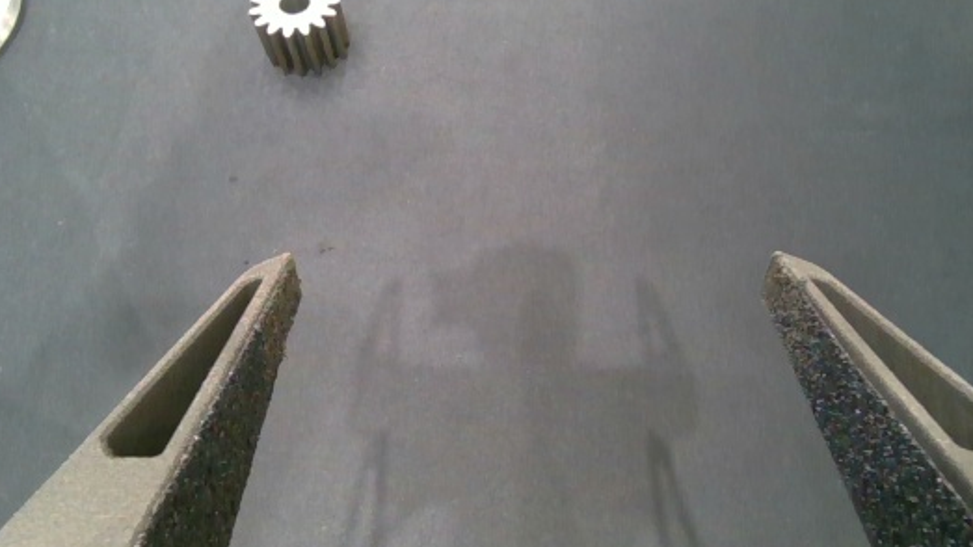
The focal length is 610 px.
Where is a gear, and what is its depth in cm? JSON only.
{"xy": [300, 23], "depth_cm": 27.5}
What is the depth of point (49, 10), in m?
0.312
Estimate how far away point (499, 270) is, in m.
0.252
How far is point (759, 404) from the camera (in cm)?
22.9
